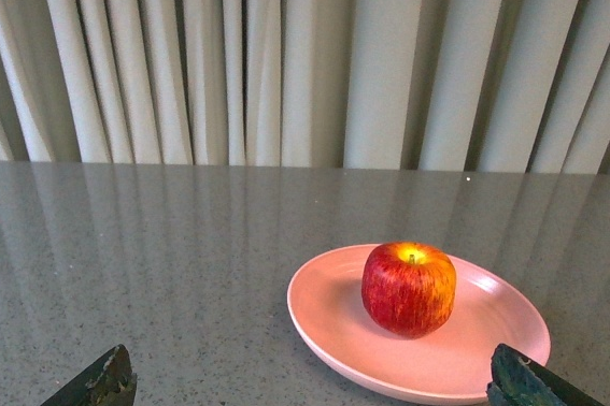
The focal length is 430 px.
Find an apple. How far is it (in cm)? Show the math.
Pixel: (408, 288)
Endpoints: (362, 283), (454, 295)
Size in the image = sqrt((454 - 362)^2 + (295 - 283)^2) = 93 px
Physical size: about 6.6 cm
Depth = focal length * physical size / size in the image = 430 * 6.6 / 93 = 30.5 cm
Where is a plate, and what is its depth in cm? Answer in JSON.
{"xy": [459, 363], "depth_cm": 31.4}
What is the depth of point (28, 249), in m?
0.466
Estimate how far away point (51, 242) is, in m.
0.483
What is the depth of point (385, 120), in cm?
69.0
